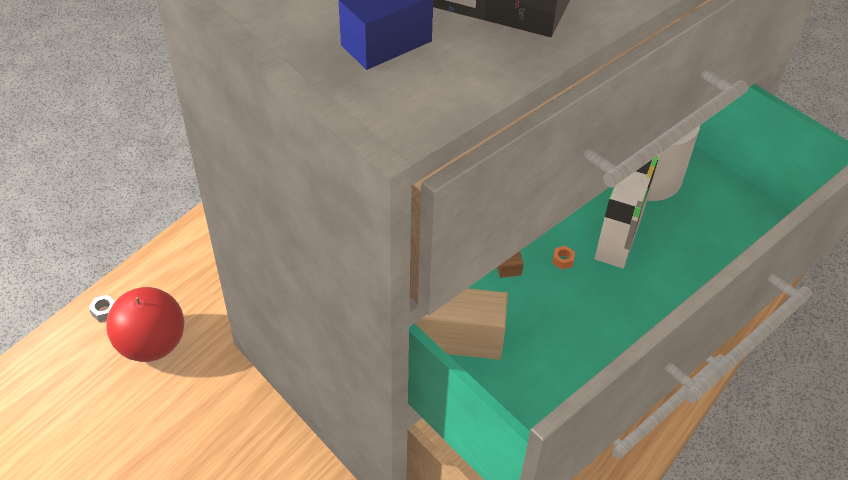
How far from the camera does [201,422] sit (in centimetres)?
101.2

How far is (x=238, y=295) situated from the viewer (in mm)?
963

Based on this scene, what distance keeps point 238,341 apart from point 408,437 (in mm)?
265

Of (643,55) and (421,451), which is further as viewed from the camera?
(421,451)

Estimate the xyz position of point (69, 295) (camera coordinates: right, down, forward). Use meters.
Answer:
(-0.687, 0.108, 1.887)

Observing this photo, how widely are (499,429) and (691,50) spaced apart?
1.058 ft

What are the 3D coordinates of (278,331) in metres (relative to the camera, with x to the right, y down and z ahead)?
(-0.138, 0.087, 0.921)

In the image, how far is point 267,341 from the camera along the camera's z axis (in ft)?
3.174

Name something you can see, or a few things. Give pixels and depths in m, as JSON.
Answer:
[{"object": "nut", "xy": [565, 253], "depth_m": 0.939}]

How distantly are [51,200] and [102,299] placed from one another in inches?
41.37

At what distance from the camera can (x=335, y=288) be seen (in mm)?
748

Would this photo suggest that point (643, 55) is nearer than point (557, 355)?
Yes

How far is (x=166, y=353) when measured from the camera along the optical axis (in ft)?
3.397

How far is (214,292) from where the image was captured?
1121 millimetres

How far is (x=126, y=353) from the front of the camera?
40.14 inches

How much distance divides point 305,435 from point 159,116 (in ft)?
4.572

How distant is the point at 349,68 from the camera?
2.137 ft

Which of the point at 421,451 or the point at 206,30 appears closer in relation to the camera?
the point at 206,30
